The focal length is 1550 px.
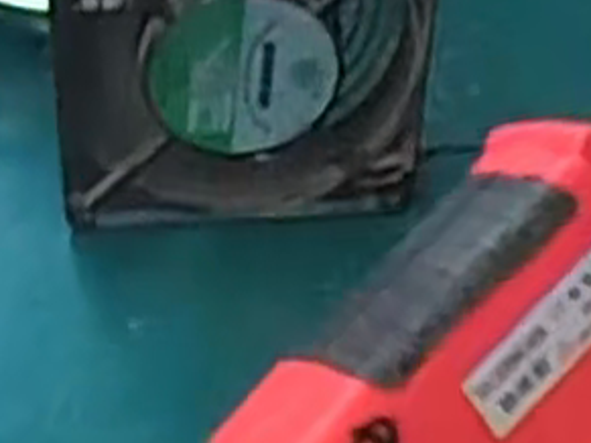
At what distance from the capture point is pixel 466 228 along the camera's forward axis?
23.8 cm

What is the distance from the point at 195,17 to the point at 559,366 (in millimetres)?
262

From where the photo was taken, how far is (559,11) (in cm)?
93.8

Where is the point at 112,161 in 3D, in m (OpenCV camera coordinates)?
(-0.060, -0.020, 0.509)

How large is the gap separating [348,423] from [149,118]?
29.2cm

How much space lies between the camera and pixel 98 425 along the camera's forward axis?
18.53 inches

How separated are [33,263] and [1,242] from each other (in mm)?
16

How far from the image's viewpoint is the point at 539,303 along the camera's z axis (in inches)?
9.18

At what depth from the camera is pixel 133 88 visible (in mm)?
493

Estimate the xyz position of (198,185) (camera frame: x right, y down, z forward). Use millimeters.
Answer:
(-33, -12, 523)

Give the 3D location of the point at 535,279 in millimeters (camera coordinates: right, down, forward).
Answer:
(36, 9, 233)

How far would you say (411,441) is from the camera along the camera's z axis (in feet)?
0.741

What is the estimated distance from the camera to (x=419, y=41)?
49.2 cm

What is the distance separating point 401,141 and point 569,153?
0.283 metres

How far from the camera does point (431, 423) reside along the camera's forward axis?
0.745 feet

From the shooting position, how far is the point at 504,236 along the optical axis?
0.763 feet
